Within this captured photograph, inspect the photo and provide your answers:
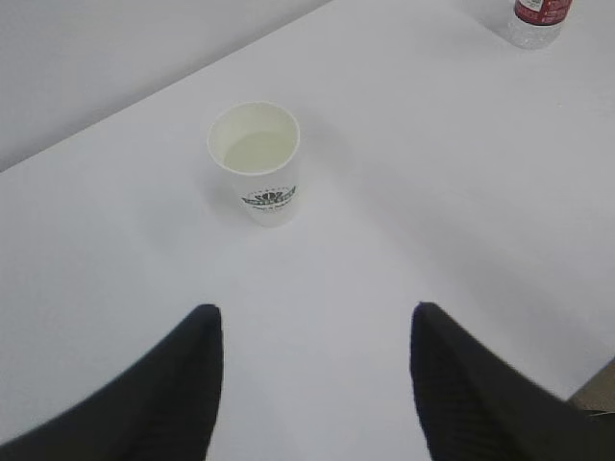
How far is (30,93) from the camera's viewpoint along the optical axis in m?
0.555

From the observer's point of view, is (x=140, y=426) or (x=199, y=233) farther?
(x=199, y=233)

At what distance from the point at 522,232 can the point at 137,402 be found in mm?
460

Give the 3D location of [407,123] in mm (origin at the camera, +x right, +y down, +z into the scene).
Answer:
(118, -107, 556)

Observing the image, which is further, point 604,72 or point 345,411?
point 604,72

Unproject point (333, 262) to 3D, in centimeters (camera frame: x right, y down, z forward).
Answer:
(2.6, 4.8, 47.3)

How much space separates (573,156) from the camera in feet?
1.669

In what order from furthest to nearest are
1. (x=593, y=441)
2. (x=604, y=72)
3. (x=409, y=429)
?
(x=604, y=72), (x=409, y=429), (x=593, y=441)

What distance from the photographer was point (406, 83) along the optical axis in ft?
1.929

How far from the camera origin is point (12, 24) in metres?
0.489

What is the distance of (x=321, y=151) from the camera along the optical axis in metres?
0.548

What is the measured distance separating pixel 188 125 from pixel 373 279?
0.304 metres

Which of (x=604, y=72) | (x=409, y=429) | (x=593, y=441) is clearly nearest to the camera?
(x=593, y=441)

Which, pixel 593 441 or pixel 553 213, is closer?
pixel 593 441

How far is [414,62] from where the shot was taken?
1.984ft

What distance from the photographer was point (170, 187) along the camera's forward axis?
1.781ft

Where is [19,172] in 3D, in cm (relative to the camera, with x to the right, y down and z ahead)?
(-34.8, -5.1, 57.7)

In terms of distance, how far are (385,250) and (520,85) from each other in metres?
0.273

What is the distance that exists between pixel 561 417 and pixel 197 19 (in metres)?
0.632

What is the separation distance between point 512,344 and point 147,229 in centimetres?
38.0

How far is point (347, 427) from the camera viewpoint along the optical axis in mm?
395

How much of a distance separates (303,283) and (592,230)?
286 millimetres

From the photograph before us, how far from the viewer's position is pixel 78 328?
0.465 meters
